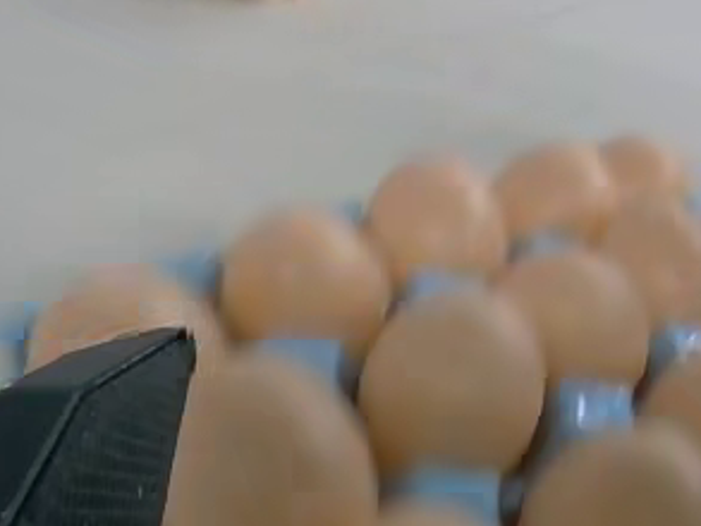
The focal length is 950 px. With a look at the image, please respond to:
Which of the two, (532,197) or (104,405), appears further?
(532,197)

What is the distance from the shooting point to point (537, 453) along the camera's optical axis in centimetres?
19.1

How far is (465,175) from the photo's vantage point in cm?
24.6

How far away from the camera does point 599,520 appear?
0.532 ft

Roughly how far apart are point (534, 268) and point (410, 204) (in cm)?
3.6

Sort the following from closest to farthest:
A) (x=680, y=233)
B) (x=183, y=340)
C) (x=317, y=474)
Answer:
(x=183, y=340) → (x=317, y=474) → (x=680, y=233)

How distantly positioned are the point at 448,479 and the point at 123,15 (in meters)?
0.329

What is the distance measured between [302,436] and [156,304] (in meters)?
0.044

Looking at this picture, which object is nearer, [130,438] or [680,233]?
[130,438]

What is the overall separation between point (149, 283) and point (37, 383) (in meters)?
0.114

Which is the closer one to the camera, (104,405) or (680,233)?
(104,405)

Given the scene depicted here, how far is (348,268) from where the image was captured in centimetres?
20.7

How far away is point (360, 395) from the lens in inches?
7.68

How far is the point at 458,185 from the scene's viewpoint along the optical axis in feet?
0.790

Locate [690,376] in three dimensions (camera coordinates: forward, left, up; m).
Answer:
(0.201, -0.074, -0.025)

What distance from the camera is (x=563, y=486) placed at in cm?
17.0

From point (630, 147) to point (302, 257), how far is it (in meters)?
0.150

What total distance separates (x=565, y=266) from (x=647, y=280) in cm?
5.4

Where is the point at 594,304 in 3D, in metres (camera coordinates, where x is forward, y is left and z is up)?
(0.206, -0.054, -0.009)

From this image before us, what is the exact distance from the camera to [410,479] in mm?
179

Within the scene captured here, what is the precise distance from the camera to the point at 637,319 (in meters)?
0.211

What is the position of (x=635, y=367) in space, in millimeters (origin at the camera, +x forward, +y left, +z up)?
(209, -64, -24)

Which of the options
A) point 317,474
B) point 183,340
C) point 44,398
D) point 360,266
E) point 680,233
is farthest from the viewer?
point 680,233
